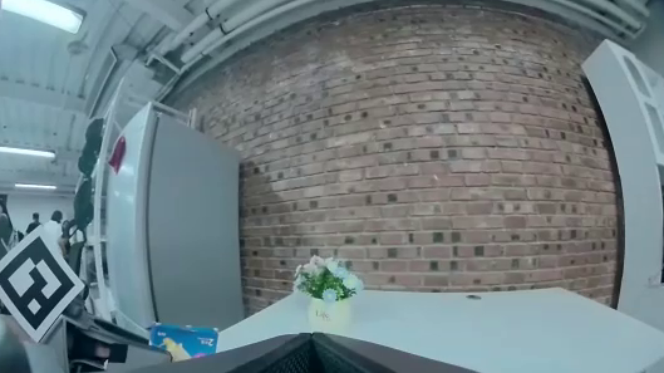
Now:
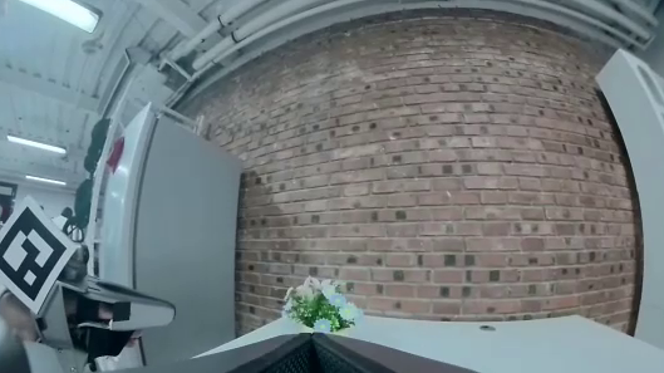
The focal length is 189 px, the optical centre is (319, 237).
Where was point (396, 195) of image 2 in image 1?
[387, 179]
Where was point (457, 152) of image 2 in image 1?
[443, 138]
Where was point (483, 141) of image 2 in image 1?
[468, 127]
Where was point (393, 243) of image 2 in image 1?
[386, 223]
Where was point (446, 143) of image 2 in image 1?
[433, 130]
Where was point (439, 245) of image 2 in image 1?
[428, 224]
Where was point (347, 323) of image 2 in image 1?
[349, 292]
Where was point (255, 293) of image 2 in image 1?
[260, 276]
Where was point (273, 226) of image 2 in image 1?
[273, 213]
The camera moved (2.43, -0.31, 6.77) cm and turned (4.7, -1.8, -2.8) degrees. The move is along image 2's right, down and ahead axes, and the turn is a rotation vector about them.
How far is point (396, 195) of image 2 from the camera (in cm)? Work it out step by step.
Same point in image 1: (387, 179)
Lens distortion: small
With the camera's turn undone = (387, 179) rotated by (-4.7, 1.8, 2.8) degrees = (395, 198)
Shift in y = 198 − 195 = 3 px, too small to triangulate
Estimated depth ≈ 70.1 cm
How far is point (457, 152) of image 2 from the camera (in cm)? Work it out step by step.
Same point in image 1: (443, 138)
Lens distortion: too large to triangulate
Estimated depth ≈ 61.2 cm
